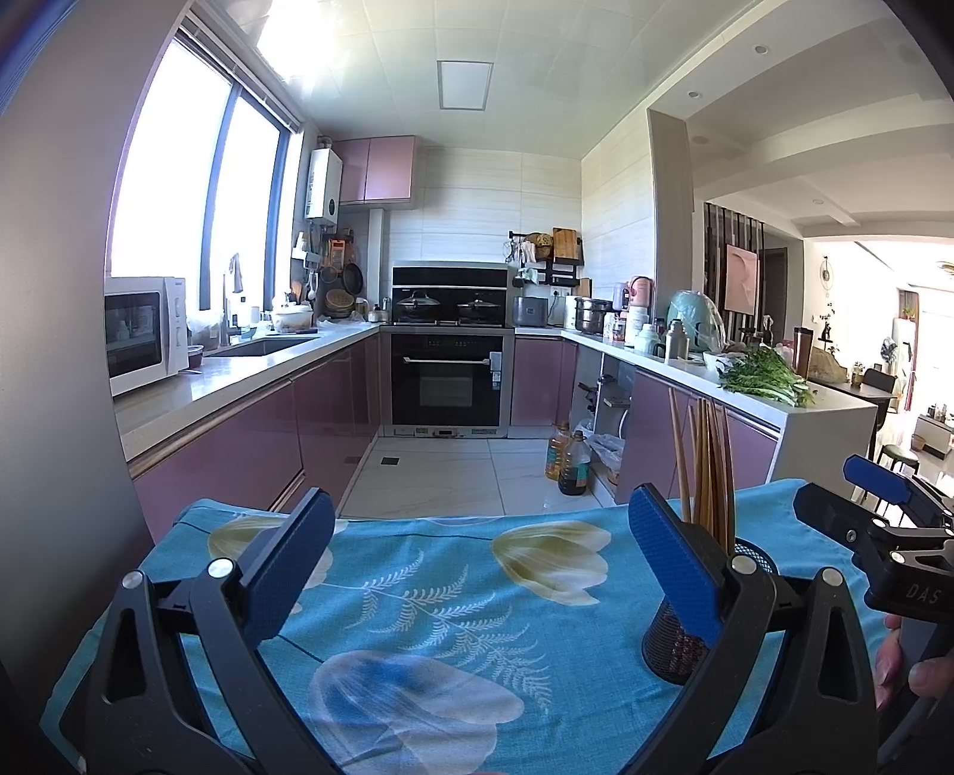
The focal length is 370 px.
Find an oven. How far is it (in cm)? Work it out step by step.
Position in the image: (448, 378)
Edge pixels: (383, 380), (511, 380)
Apparent span = 511 - 383 = 128 px
True span: about 86.7 cm
Distance = focal length * true span / apparent span = 370 * 86.7 / 128 = 250.6 cm
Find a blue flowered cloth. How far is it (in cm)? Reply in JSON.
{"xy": [455, 644], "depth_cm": 24.0}
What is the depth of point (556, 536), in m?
0.372
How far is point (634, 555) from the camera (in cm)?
34.7
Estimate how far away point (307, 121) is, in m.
1.802
